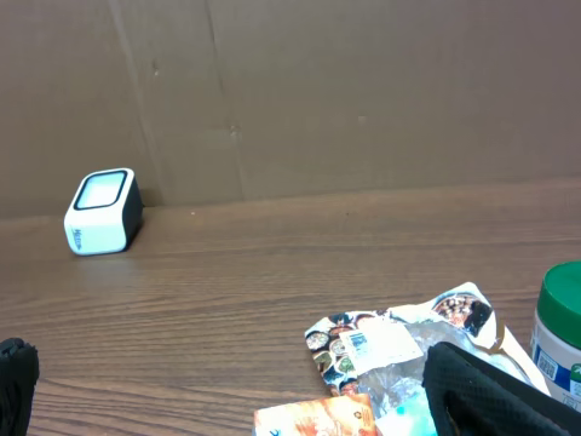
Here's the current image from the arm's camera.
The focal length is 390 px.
**Give the horizontal offset in the image from the fingertips to the green-lidded jar. Answer in cm. Count left as positive.**
-19

**Quick check: fingertips to the green-lidded jar, along the approach axis, how far in cm?**
10

